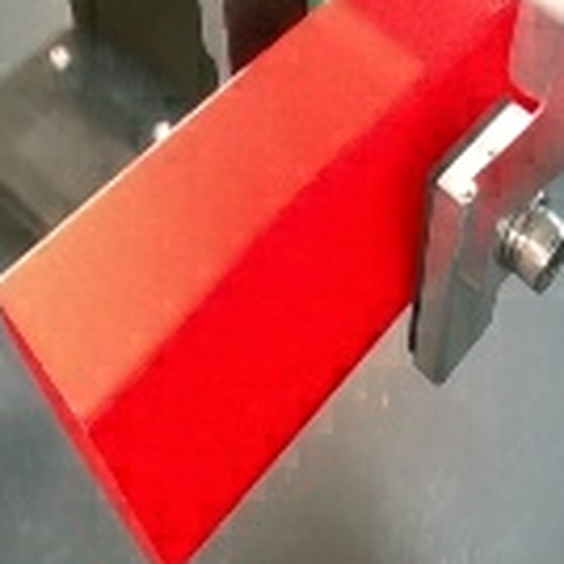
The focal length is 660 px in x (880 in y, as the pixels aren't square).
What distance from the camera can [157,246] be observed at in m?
0.100

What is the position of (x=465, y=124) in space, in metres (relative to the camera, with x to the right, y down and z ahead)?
(0.034, -0.022, 0.124)

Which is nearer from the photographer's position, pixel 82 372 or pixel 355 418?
pixel 82 372

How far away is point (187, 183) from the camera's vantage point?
0.345ft

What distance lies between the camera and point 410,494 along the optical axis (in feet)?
0.739

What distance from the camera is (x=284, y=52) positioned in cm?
11.8

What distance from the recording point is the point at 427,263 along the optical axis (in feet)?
0.375

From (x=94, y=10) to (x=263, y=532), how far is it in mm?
230

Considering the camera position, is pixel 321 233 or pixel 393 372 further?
pixel 393 372

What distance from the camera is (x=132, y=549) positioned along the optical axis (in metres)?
0.222

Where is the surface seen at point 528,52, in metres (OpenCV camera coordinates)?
(0.038, -0.027, 0.102)

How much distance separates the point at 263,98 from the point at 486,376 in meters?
0.166

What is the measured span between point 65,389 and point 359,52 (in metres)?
0.065

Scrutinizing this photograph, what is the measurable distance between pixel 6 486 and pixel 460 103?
7.62 inches

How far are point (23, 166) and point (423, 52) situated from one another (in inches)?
9.28

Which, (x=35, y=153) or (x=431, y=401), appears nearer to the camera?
(x=431, y=401)

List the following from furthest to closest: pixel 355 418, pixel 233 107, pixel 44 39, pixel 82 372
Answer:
pixel 44 39 → pixel 355 418 → pixel 233 107 → pixel 82 372

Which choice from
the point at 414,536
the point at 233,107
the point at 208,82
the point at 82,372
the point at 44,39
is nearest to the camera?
the point at 82,372

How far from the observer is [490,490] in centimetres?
22.3

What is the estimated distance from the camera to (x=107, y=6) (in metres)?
0.341

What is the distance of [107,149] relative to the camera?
0.318m

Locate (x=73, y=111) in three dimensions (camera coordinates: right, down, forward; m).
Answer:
(-0.101, -0.062, 0.334)
